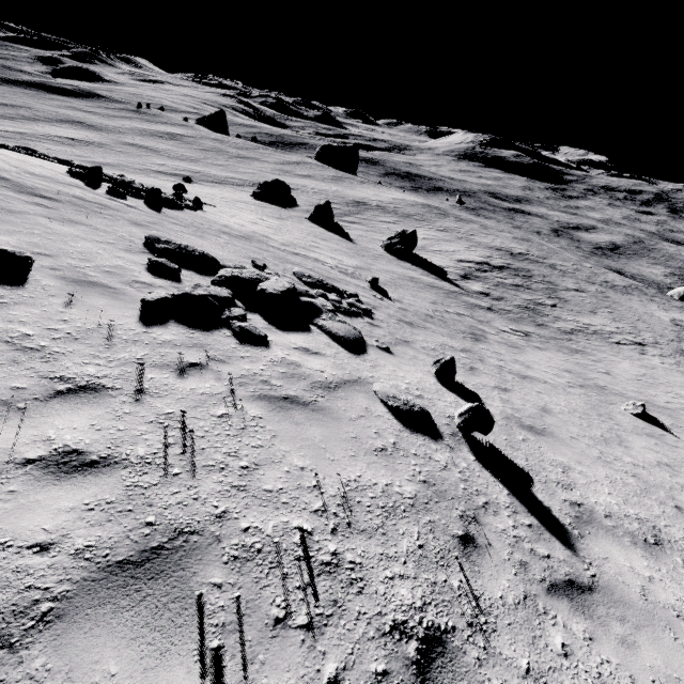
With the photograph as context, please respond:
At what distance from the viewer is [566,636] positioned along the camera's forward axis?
3326mm

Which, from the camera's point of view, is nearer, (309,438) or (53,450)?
(53,450)

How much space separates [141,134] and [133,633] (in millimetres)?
90144

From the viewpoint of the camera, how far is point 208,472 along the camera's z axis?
331 centimetres

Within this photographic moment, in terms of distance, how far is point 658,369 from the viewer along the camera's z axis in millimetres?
18922

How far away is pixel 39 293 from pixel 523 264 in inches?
1530

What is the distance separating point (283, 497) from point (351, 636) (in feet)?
4.10

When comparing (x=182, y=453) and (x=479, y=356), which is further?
(x=479, y=356)

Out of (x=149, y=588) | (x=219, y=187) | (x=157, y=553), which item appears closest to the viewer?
(x=149, y=588)

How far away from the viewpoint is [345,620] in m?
2.65

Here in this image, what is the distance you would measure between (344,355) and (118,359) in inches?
164

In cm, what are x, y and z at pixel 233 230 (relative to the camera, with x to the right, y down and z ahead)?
(-505, -520, 1591)

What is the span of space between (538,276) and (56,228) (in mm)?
35467

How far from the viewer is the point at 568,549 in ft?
14.8

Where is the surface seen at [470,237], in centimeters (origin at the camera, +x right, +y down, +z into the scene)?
(1560, -1263, 4144)

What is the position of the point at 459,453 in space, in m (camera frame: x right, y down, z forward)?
(1.89, 1.80, 5.52)

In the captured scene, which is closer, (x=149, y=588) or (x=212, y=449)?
(x=149, y=588)

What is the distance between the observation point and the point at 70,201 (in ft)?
33.2

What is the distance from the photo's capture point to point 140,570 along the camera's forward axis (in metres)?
2.39

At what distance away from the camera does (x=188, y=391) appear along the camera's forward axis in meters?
4.31

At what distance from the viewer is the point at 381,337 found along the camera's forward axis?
9859mm

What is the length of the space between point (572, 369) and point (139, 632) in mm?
17065

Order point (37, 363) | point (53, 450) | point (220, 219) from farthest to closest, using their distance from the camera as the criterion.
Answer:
point (220, 219), point (37, 363), point (53, 450)
